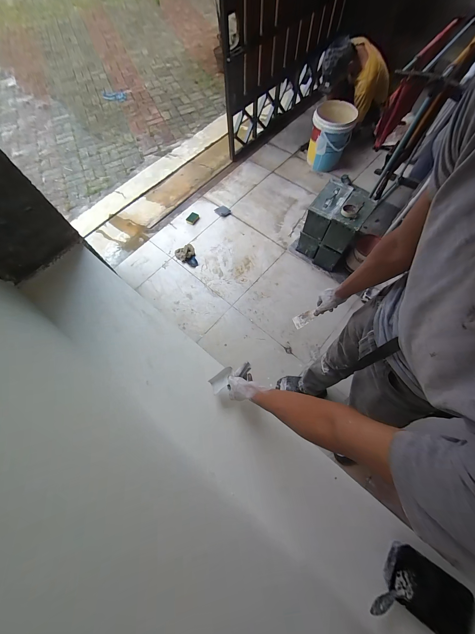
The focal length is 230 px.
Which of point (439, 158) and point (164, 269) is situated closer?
point (439, 158)

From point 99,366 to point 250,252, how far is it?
129.5 cm

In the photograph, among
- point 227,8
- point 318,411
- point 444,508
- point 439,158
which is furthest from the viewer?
point 227,8

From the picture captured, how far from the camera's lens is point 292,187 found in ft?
6.79

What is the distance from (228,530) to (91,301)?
0.90 m

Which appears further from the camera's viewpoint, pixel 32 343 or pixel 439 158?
pixel 32 343

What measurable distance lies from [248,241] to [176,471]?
1.56 meters

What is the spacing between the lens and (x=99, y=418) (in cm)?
69.4

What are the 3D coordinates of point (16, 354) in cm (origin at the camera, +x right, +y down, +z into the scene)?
(-67.8, 11.5, 69.5)

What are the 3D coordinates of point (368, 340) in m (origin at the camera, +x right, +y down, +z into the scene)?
(0.329, 0.058, 0.568)

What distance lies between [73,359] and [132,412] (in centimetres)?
27.1

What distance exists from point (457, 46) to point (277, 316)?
189.3 cm

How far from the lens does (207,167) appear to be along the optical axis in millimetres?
2299

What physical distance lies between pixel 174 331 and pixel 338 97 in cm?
246.8

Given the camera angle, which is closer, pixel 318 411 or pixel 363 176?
pixel 318 411

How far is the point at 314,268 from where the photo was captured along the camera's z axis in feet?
5.51

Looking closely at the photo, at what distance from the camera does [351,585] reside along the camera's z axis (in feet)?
1.77

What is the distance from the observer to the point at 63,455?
1.961 ft

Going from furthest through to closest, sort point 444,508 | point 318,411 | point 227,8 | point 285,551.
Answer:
1. point 227,8
2. point 285,551
3. point 318,411
4. point 444,508

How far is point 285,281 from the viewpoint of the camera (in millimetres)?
1628

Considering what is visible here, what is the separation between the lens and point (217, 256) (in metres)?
1.73

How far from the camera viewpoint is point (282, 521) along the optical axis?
2.105 feet

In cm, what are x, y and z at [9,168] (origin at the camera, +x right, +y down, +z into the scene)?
(-76.0, -49.3, 75.3)
